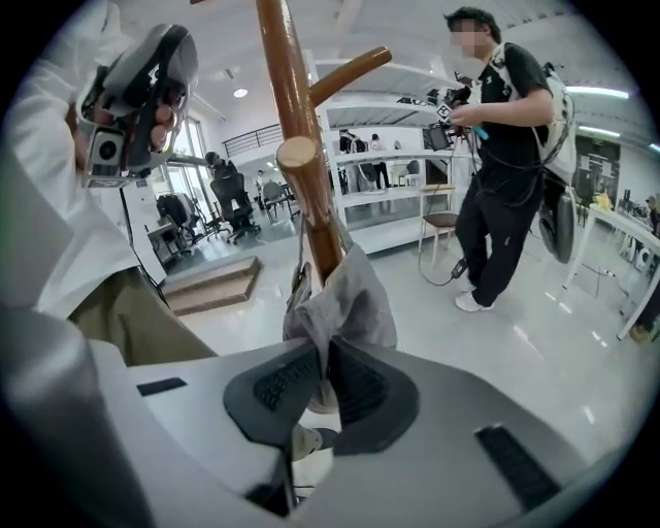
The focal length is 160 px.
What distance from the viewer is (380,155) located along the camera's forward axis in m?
1.18

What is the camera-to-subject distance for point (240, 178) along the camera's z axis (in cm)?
213.3

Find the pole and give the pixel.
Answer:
(300,135)

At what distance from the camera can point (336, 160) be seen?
1124 mm

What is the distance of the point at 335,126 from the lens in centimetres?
141.0

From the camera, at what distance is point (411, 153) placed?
121.0cm

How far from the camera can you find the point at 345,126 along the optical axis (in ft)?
4.81

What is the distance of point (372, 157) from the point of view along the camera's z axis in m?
1.18

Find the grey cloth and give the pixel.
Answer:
(355, 300)

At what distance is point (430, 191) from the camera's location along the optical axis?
1.37 m
